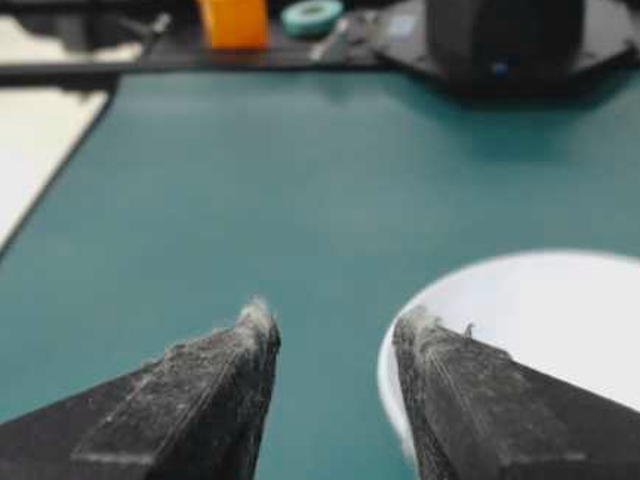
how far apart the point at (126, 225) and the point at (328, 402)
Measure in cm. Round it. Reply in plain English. Straight line: 22 cm.
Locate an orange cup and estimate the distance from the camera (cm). (233, 8), 83 cm
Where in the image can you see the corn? I don't see any corn in this image.
